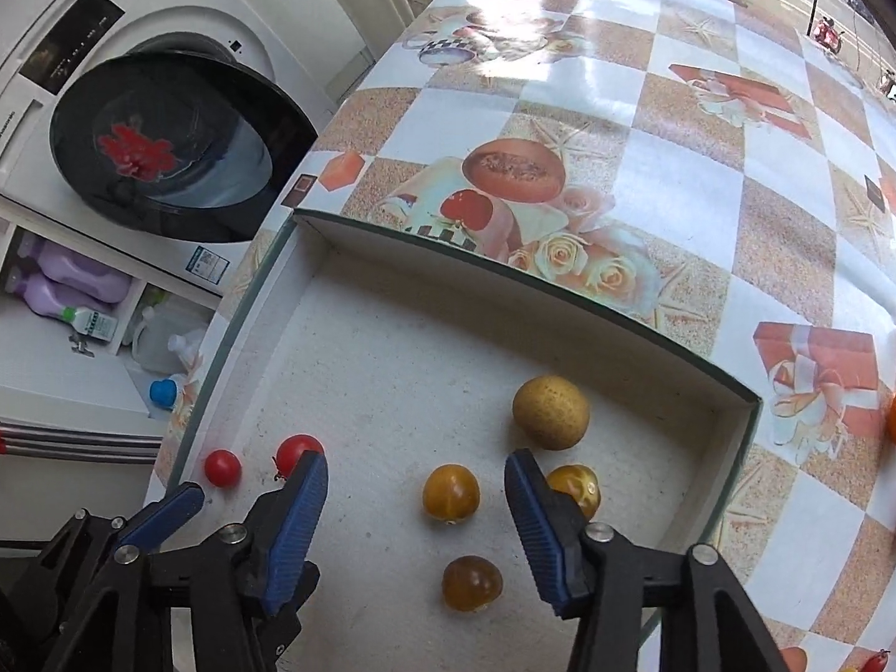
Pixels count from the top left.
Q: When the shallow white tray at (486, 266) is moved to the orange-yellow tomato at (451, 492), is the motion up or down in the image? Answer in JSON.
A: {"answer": "down"}
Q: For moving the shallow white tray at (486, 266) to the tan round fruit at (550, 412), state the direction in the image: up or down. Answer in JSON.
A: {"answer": "down"}
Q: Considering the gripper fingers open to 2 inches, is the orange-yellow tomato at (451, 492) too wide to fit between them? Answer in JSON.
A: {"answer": false}
